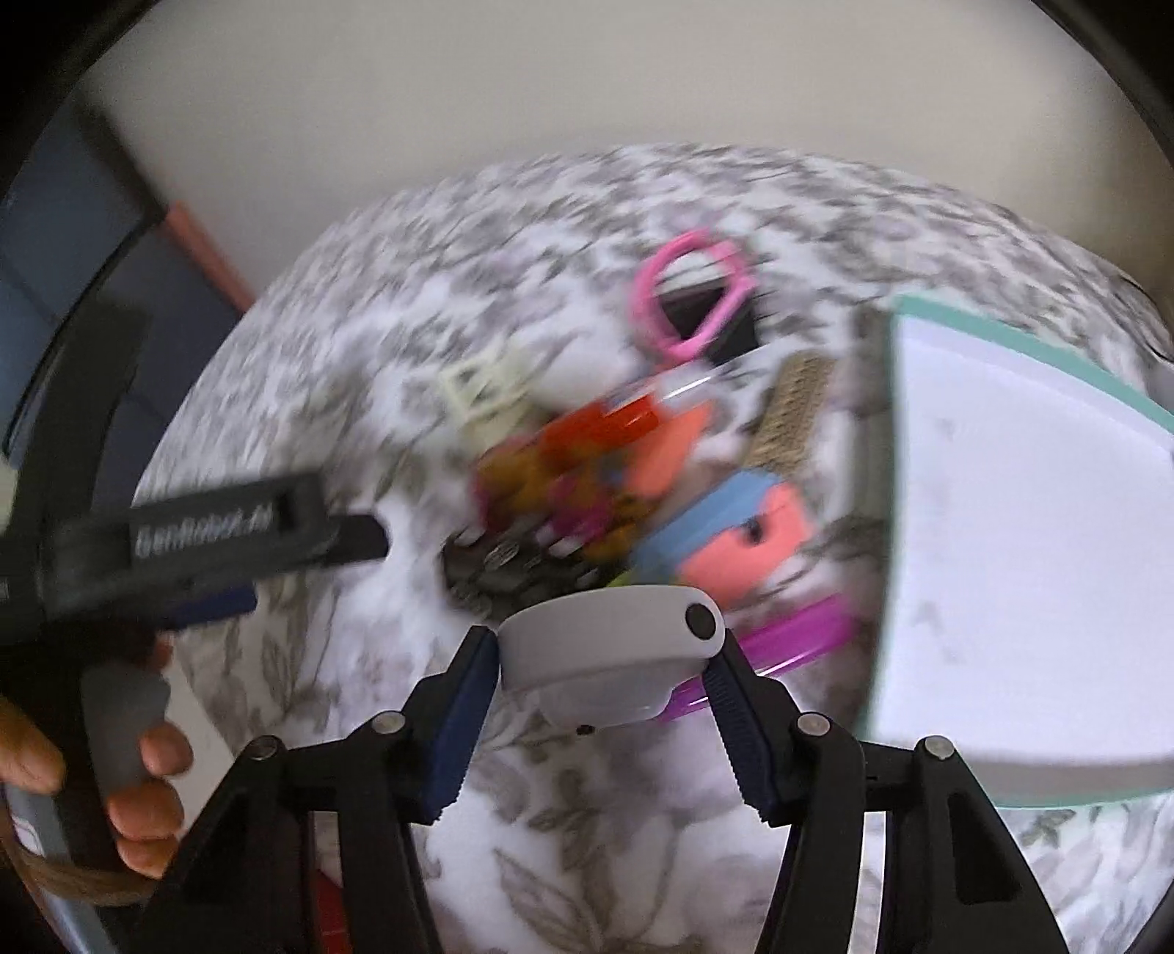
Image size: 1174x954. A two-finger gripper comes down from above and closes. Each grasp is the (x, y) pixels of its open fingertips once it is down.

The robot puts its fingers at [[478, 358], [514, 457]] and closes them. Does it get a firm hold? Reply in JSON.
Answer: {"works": true}

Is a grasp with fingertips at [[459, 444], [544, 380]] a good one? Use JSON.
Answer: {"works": true}

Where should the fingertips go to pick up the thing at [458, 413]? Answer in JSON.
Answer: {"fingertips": [[448, 434], [542, 368]]}

